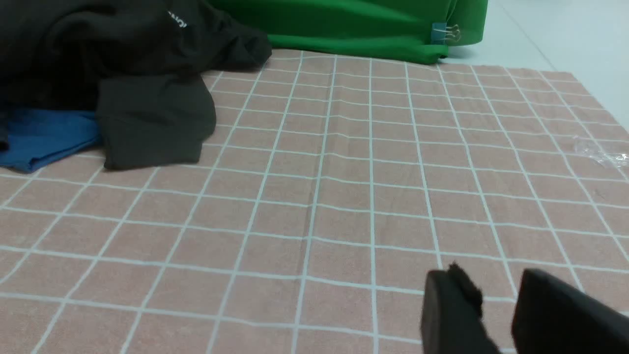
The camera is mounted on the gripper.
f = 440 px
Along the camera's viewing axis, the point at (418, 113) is 52.6 cm out.
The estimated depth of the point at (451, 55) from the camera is 66.7 cm.
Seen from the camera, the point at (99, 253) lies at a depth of 32.0 cm.
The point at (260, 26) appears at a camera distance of 62.2 cm.
